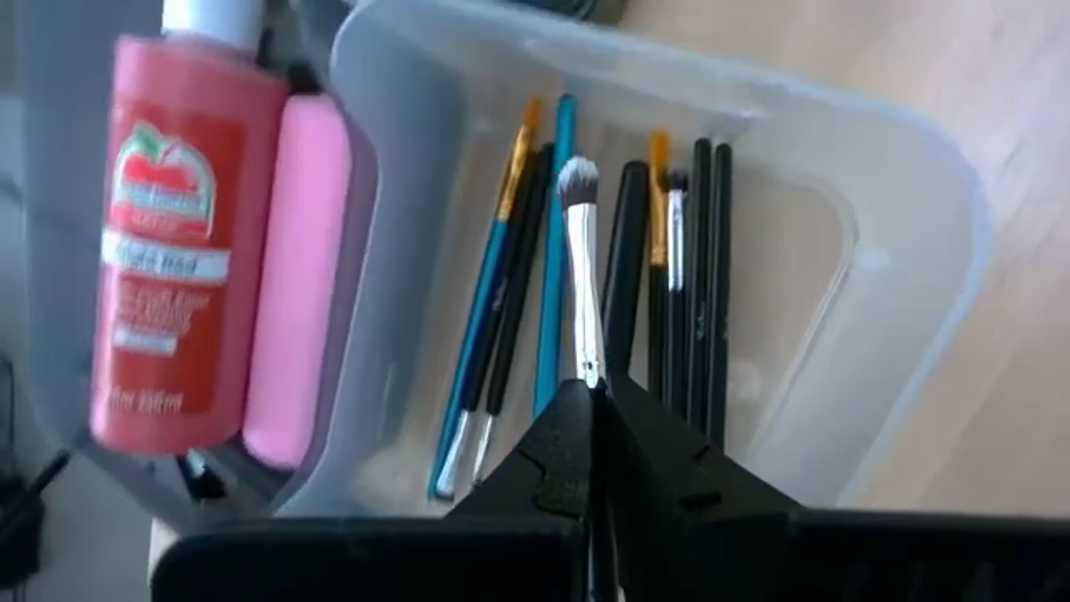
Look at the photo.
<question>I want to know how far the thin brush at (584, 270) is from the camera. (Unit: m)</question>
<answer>0.128m.</answer>
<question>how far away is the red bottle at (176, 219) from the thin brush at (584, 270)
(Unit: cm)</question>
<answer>13.2cm.</answer>
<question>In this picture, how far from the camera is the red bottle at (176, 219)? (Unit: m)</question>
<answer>0.168m.</answer>
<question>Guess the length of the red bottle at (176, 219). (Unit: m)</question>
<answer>0.138m.</answer>
